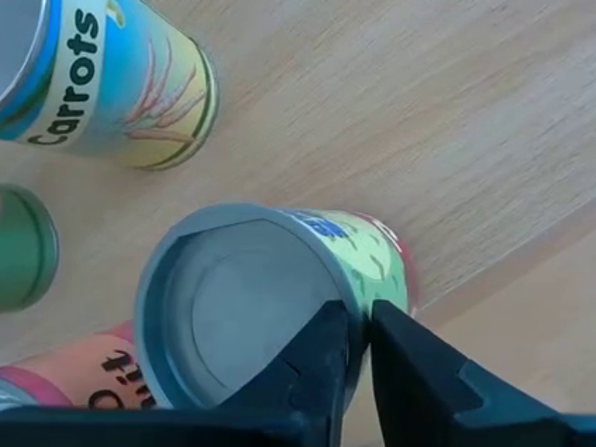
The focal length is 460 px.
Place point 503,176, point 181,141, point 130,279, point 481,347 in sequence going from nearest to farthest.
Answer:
point 503,176, point 181,141, point 130,279, point 481,347

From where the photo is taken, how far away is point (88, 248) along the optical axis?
23.1 centimetres

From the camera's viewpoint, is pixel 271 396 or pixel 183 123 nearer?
pixel 271 396

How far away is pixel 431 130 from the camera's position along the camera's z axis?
0.614 feet

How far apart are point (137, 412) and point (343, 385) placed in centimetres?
4.5

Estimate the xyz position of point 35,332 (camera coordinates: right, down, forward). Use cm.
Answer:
(-13.8, 5.7, 24.1)

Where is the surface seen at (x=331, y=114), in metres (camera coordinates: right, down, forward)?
(0.015, -0.047, 0.198)

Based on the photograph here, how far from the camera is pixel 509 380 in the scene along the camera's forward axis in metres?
0.316

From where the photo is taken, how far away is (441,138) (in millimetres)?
186

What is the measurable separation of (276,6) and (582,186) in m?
0.148

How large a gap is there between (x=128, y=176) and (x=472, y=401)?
0.201 m

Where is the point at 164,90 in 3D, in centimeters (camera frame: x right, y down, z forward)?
(-5.0, -5.0, 17.4)

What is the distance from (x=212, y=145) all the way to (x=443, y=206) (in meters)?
0.107

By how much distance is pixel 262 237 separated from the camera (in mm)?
116

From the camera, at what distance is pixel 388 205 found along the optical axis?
7.56 inches

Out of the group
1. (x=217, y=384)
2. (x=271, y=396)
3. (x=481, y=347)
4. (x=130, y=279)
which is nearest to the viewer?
(x=271, y=396)

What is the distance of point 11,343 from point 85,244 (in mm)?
72

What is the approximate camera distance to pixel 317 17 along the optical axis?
19.9cm

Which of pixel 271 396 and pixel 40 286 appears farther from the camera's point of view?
pixel 40 286

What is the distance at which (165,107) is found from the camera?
0.179 metres

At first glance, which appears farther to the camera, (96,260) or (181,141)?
(96,260)

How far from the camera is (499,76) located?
0.180m

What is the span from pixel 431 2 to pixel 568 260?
21.1 cm
